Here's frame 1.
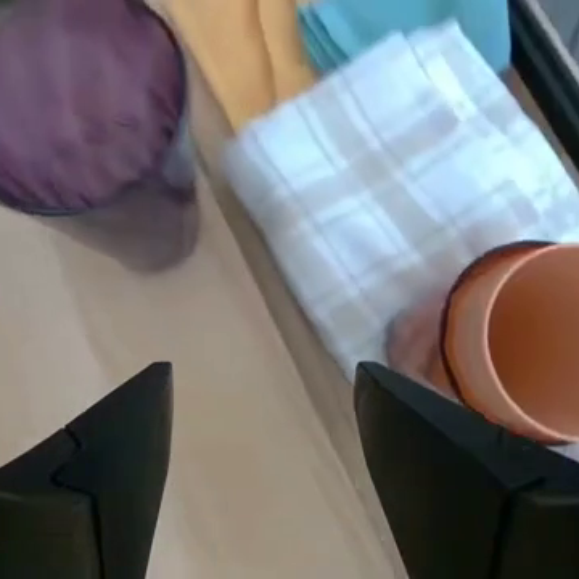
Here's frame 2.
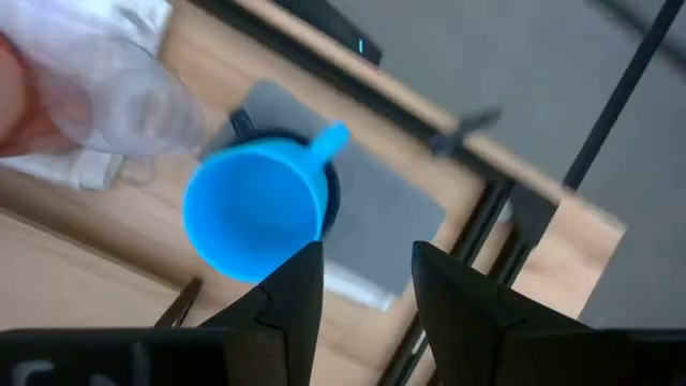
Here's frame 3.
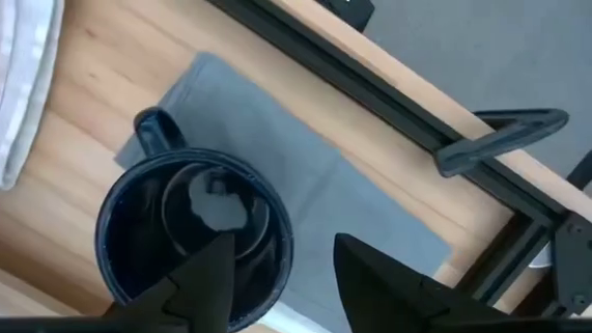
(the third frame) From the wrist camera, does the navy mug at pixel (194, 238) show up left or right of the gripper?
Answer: I'd say left.
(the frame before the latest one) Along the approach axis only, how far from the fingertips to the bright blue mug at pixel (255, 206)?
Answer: Roughly 0.113 m ahead of the tips.
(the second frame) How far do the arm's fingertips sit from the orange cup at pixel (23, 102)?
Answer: The fingertips are 0.231 m from the orange cup at pixel (23, 102).
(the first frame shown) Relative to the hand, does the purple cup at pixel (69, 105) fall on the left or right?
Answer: From what I can see, left.
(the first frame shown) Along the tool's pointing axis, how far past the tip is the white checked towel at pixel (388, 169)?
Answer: Roughly 0.254 m ahead of the tips.
